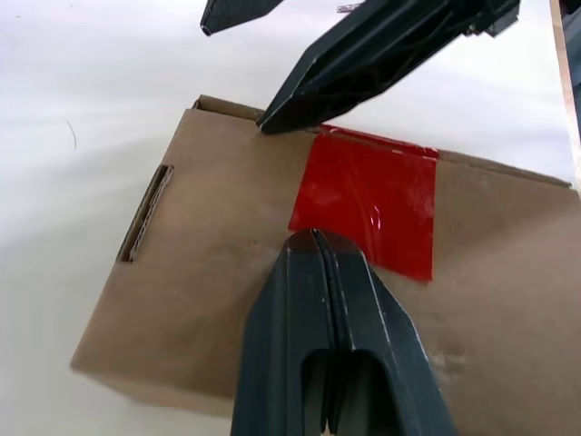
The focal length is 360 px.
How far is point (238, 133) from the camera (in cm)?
11.9
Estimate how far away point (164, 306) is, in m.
0.087
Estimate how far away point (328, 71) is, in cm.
10.4
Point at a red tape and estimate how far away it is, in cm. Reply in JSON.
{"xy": [373, 195], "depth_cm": 11.2}
